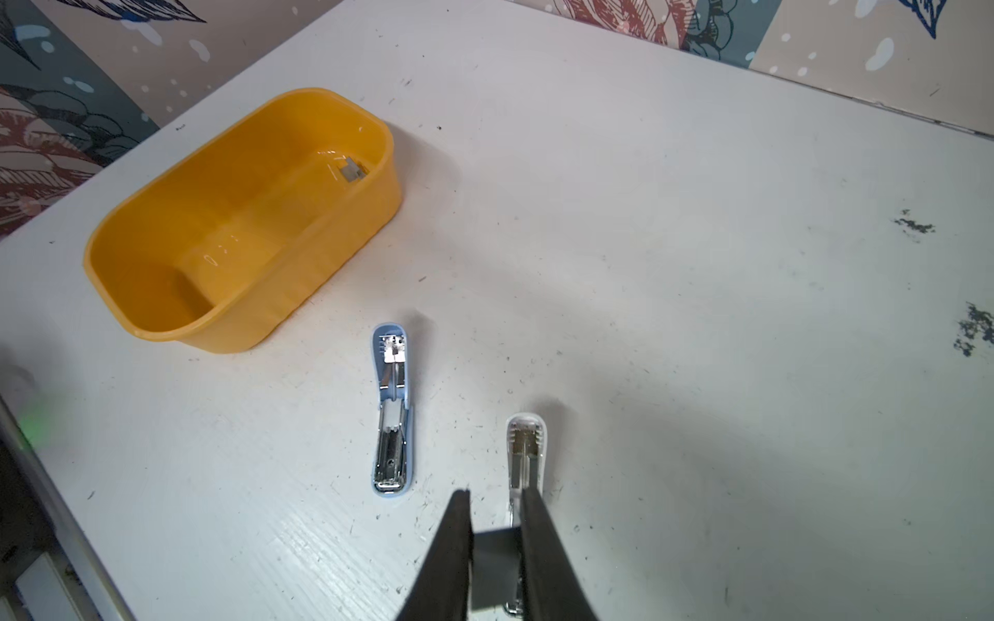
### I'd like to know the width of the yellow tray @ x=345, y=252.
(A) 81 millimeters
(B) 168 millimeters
(B) 168 millimeters

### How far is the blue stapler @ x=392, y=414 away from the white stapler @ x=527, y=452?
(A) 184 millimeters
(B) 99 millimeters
(B) 99 millimeters

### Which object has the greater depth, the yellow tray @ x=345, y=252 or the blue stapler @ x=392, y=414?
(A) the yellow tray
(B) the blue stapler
(A) the yellow tray

